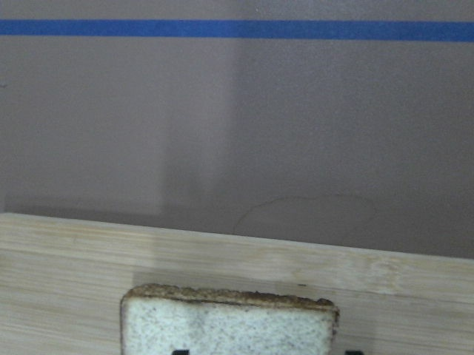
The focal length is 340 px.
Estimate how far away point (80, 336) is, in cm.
20.0
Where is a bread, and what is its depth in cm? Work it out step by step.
Pixel: (167, 319)
Edge pixels: (121, 319), (337, 319)
Size in pixels = 337 − 121 = 216 px
Actual size ≈ 10.9 cm
Distance from the camera = focal length × actual size / size in pixels = 340 × 10.9 / 216 = 17.2 cm
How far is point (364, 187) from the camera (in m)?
0.187
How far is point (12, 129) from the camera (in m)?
0.226
